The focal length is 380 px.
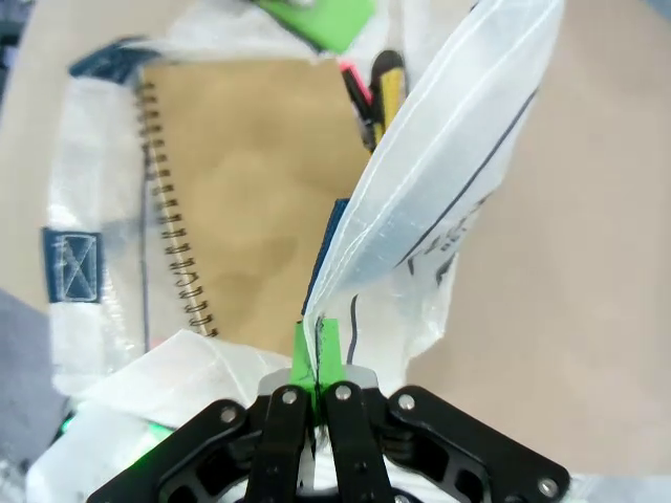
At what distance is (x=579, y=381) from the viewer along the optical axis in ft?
1.203

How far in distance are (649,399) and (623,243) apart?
0.239 metres

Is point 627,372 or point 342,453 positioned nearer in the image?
point 342,453

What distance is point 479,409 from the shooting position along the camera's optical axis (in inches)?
15.02

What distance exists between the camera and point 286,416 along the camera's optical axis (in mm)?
95

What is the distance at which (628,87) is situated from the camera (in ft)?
0.988

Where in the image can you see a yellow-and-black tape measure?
(385, 93)

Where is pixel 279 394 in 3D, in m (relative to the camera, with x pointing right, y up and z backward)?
(-0.016, -0.039, -0.104)

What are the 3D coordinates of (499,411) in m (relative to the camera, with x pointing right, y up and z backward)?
(0.186, -0.173, -0.381)

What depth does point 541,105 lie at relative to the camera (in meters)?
0.320

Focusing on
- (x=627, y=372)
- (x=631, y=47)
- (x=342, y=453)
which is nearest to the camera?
(x=342, y=453)

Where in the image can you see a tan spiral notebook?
(236, 220)

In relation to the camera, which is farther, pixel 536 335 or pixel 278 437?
pixel 536 335

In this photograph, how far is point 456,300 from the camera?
1.175 feet

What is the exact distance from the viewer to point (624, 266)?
1.109ft

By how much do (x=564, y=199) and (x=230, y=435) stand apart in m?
0.371

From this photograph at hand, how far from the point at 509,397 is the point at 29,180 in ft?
2.167

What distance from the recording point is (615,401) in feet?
1.209
